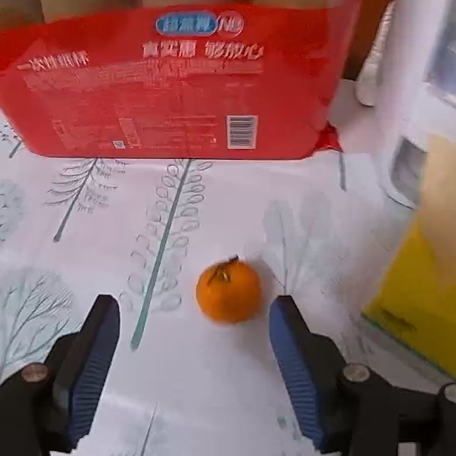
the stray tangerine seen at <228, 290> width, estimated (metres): 0.040
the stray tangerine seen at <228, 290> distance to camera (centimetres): 20.0
